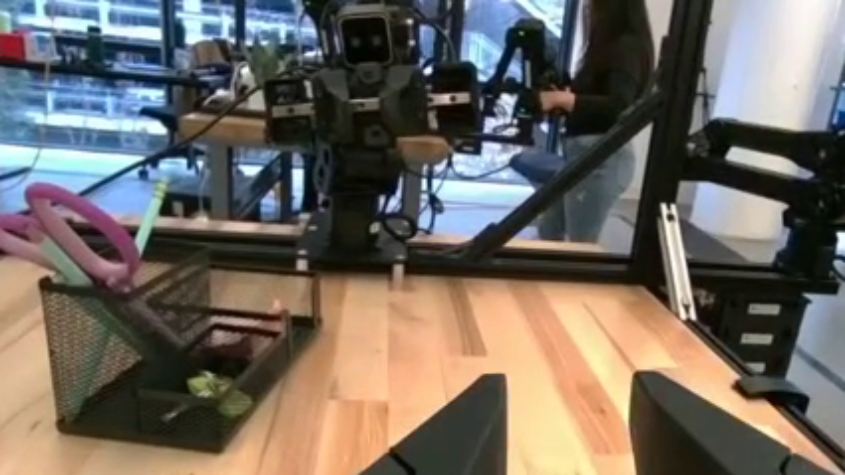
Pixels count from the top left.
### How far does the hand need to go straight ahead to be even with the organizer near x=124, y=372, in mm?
258 mm

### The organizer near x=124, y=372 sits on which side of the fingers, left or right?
left

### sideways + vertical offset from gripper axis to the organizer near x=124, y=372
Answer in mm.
254 mm to the left and 126 mm down

